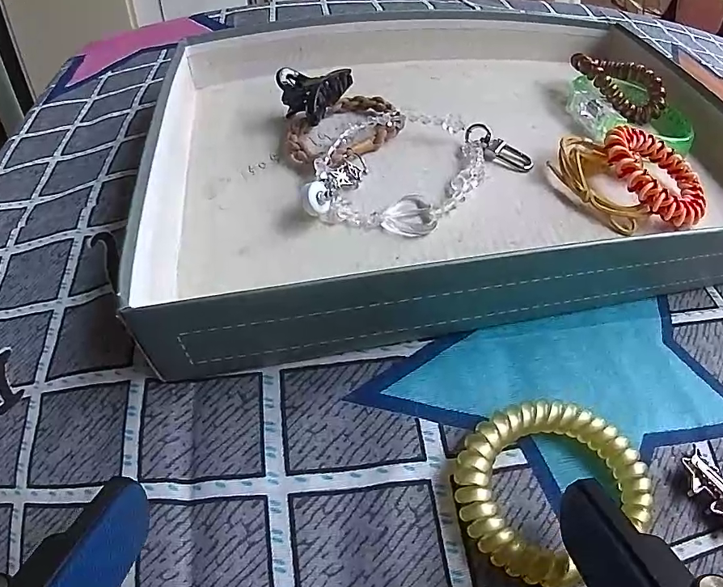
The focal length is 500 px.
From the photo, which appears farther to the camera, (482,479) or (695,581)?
(482,479)

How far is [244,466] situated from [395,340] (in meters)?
0.057

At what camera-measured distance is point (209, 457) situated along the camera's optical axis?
12.6cm

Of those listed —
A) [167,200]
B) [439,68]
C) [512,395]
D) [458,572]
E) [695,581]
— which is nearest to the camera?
[695,581]

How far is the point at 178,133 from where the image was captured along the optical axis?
212mm

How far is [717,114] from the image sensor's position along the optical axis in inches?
8.50

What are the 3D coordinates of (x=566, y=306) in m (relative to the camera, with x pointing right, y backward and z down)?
(0.066, -0.151, 0.003)

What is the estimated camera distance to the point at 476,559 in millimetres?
108

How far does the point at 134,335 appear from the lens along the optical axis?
123mm

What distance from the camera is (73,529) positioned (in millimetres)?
77

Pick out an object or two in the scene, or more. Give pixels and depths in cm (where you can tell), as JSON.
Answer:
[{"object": "gold coil hair tie", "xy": [542, 497]}, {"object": "blue star", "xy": [581, 368], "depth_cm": 14.3}, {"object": "teal tray", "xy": [429, 311], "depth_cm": 13.8}, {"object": "clear bead bracelet", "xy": [395, 188]}, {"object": "orange coil tie", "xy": [656, 178]}]

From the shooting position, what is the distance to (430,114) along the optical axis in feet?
0.777

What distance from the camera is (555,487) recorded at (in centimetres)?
11.9

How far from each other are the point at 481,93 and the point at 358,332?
181 mm

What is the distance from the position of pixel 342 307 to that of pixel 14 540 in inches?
4.75

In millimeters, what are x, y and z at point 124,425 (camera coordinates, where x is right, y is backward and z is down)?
(-70, -133, 38)

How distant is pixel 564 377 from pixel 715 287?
0.091m

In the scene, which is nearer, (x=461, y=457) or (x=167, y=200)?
(x=461, y=457)
